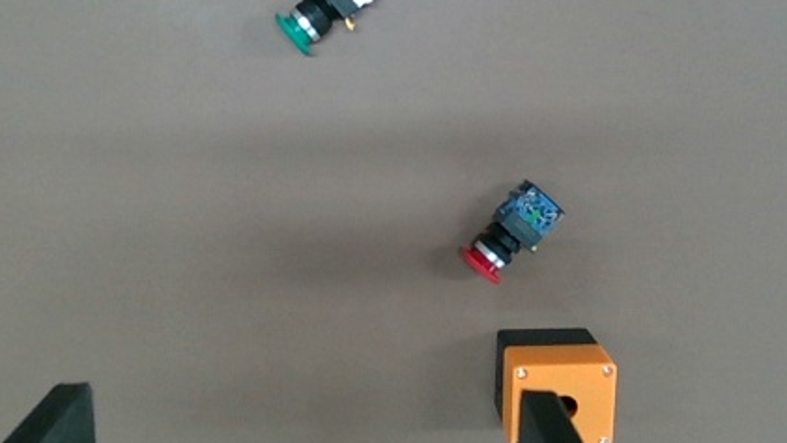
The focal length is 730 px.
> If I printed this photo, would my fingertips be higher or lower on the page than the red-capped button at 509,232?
lower
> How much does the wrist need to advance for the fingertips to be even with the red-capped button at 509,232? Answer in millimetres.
approx. 387 millimetres
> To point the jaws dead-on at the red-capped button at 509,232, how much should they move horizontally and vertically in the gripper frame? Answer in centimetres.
right: 12.9 centimetres, down: 5.6 centimetres
